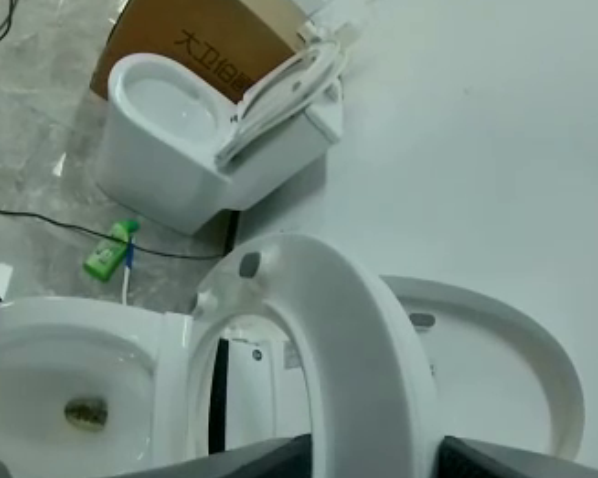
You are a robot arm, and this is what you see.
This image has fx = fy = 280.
* **the lid seen at (516, 378) distance to camera:** 23.4 centimetres
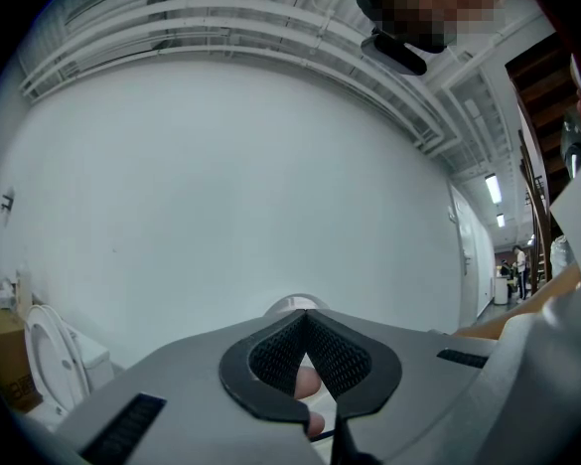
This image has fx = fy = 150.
* **the white wall seen at (228, 202) distance to camera:** 53.9 centimetres
